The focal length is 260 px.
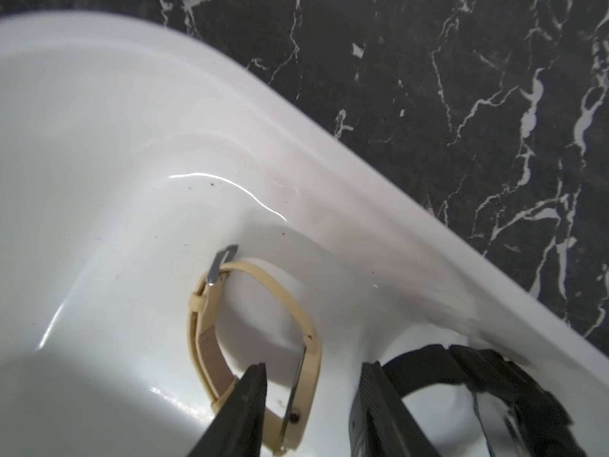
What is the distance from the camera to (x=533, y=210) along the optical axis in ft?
0.439

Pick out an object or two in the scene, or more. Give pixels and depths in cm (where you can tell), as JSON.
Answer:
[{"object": "white storage box", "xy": [78, 158]}, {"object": "black watch", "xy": [474, 364], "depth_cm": 10.1}, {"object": "beige watch", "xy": [203, 347], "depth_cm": 10.0}]

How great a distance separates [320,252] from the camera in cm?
11.9

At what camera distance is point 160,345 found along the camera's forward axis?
0.114 meters

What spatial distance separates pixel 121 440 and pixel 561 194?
0.248 meters

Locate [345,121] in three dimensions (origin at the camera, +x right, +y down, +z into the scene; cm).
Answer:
(2.0, -4.8, 12.2)

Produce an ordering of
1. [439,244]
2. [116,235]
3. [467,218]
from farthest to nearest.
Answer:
[467,218], [116,235], [439,244]

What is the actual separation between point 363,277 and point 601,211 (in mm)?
146

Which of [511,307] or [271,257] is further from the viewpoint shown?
[271,257]

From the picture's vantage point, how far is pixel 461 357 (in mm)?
105

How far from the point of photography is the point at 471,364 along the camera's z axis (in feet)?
0.332

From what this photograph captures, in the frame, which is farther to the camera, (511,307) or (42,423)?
(42,423)

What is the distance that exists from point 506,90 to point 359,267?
11.8 cm

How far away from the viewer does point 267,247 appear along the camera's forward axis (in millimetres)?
117

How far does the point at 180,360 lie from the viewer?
0.115 meters

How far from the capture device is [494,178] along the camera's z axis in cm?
13.1

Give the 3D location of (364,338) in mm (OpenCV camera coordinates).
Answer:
(29, 50, 123)

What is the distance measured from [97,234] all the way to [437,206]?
154mm
